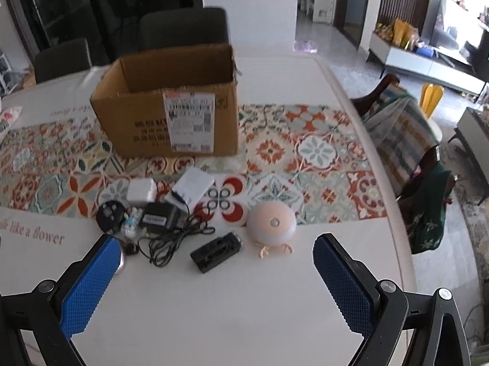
### If you numbered the round black puck located at x=111, y=214 and the white card located at x=194, y=185 from right to left, which would get number 1: the round black puck located at x=111, y=214 or the white card located at x=194, y=185?
the white card

### With image x growing to the right, if the target is the plaid throw located at x=406, y=143 and the gripper is at the round black puck located at x=111, y=214, is the error (target x minus gripper x) positive or negative?
positive

### In a horizontally mirrored copy of this shot, the white charger located at x=141, y=191 sits on which side of the plaid throw located at x=406, y=143, right or left?
right

### Scrolling through this picture from its lower end, which of the round black puck located at x=111, y=214 or the plaid throw located at x=406, y=143 do you come across first?
the round black puck

